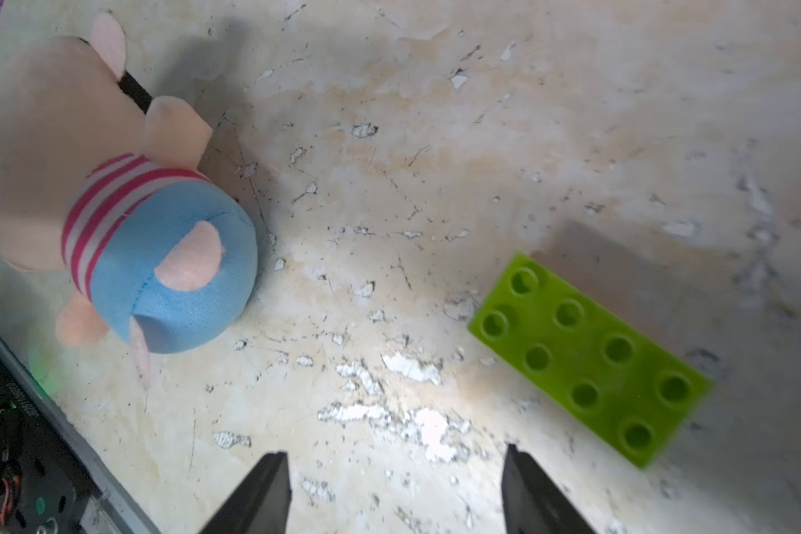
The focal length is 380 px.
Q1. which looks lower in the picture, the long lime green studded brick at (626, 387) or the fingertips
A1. The fingertips.

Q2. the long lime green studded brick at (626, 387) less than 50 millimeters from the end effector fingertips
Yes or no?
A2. No.

